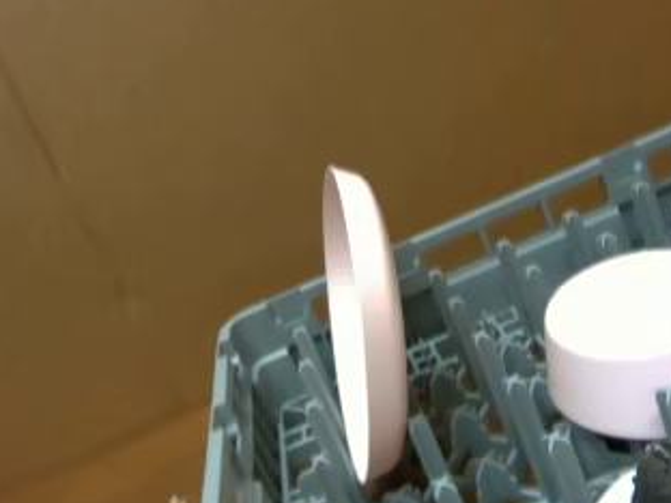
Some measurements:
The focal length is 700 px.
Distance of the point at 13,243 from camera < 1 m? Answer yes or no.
Yes.
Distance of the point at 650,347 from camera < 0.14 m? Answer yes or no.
No.
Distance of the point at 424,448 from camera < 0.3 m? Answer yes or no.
No.
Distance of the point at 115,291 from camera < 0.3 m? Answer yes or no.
No.
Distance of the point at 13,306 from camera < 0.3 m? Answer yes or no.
No.
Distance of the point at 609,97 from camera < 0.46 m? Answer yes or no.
No.
